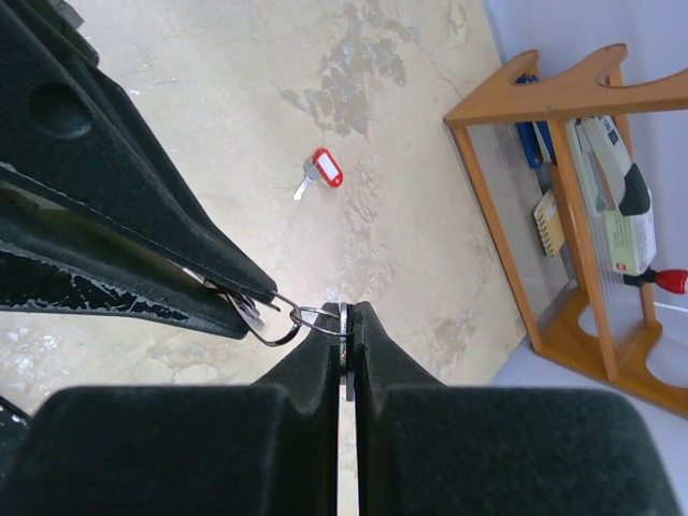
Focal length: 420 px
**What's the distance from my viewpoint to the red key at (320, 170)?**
The red key at (320, 170) sits about 476 mm away.

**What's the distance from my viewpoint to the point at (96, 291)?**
The point at (96, 291) sits about 88 mm away.

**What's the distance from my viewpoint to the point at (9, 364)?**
The point at (9, 364) sits about 346 mm away.

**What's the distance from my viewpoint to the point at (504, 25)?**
The point at (504, 25) sits about 612 mm away.

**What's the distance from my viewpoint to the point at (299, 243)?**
The point at (299, 243) sits about 480 mm away.

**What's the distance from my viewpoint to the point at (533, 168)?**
The point at (533, 168) sits about 697 mm away.

